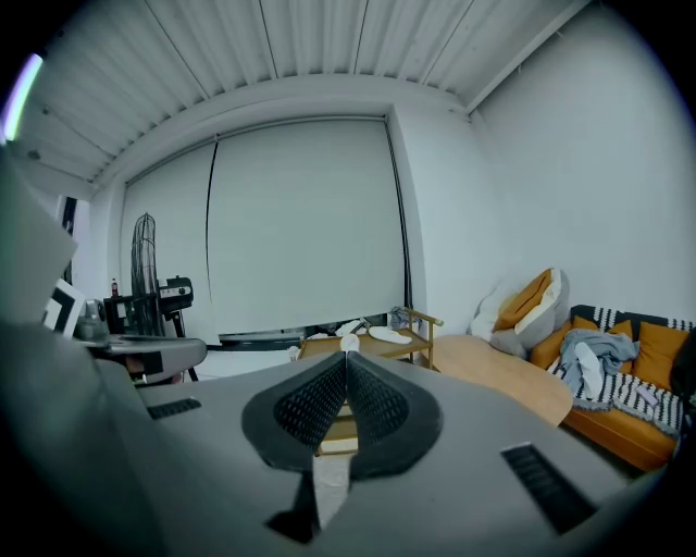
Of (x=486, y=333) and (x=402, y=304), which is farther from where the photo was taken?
(x=402, y=304)

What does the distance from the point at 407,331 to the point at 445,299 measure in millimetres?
509

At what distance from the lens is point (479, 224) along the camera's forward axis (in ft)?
4.027

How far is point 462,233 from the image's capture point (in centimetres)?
120.2

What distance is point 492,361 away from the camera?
73.9 cm

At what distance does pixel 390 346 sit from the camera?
31.02 inches

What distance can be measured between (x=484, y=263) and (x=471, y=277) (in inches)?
8.61

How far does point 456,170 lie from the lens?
3.881ft

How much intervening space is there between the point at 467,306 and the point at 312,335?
135.6 centimetres

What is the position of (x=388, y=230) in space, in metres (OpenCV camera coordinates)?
(0.348, -0.405, 1.381)

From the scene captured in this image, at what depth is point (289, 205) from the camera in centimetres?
124.7

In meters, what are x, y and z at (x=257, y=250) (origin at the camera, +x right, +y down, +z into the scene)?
(-0.740, -0.209, 1.223)

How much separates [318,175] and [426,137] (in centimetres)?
105.1

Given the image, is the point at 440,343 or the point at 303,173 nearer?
the point at 440,343

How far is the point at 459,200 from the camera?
1.191 meters

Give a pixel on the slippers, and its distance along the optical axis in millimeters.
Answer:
(388, 335), 873 millimeters

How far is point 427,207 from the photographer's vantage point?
1151mm
